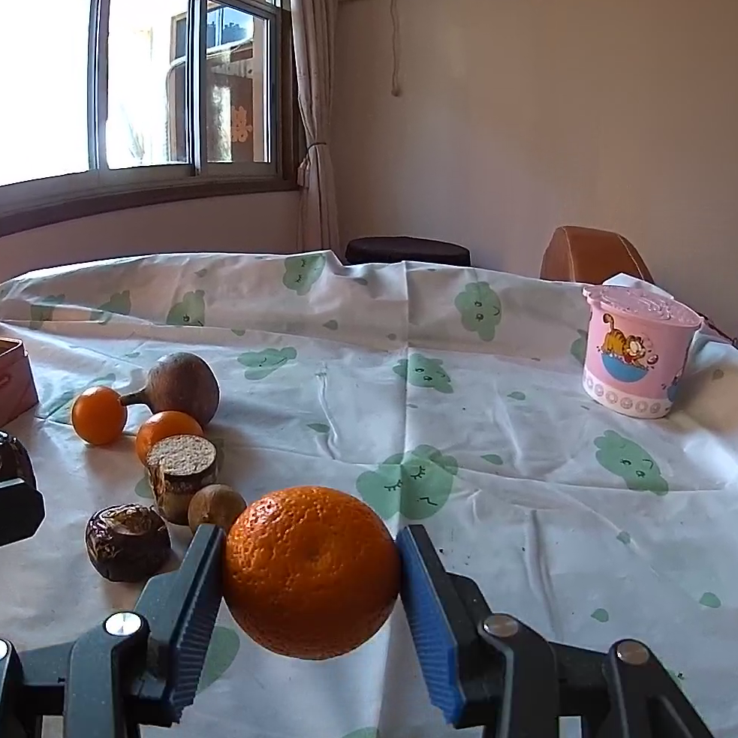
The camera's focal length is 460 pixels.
quick one: does the large orange at (308,555) move right or left to get to the small orange fruit at (100,416)? Return JSON.
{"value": "left"}

Relative to the photo, should the large orange at (308,555) be pushed down or up so it arrives at the pink cup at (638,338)? Return JSON.
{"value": "up"}

In the picture, would the pink cup be moved right or left to get to the large orange at (308,555)? Return JSON.
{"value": "left"}

Against the large orange at (308,555), is the small orange fruit at (100,416) nearer to or farther from the camera? Reply closer or farther. Return JSON.
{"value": "farther"}

